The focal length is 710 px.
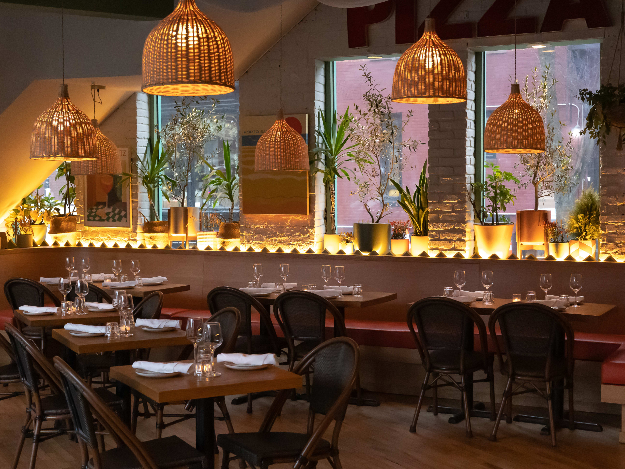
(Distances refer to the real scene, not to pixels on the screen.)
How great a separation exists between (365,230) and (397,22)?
1971 mm

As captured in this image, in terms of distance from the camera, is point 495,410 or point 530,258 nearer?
point 495,410

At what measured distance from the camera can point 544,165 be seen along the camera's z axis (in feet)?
20.9

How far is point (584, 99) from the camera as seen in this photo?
19.4 feet

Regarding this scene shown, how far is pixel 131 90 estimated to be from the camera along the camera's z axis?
796 centimetres

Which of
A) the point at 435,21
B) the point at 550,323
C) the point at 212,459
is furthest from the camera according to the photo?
the point at 435,21

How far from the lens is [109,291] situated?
6463 millimetres

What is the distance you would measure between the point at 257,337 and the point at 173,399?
2.84m

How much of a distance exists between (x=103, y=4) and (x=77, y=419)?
12.7 ft

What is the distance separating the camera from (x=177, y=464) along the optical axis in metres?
2.91

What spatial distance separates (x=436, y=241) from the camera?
6643mm

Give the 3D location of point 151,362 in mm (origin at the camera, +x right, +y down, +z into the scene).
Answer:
(-703, 560, 3125)

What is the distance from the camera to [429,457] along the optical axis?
4254 millimetres

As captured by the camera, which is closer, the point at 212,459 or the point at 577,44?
the point at 212,459

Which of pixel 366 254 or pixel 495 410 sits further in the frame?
pixel 366 254

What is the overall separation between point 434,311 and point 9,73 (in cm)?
455

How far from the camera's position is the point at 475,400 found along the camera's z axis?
5.51 m

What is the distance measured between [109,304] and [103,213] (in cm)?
337

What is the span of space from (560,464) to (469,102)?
3.51m

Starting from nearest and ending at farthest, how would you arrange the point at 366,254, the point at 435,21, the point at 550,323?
the point at 550,323 → the point at 435,21 → the point at 366,254

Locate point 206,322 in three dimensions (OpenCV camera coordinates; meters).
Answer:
(-0.46, 0.38, 3.08)

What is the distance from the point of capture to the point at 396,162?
23.1 ft

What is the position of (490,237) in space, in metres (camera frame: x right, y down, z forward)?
(1.59, 0.03, 6.37)
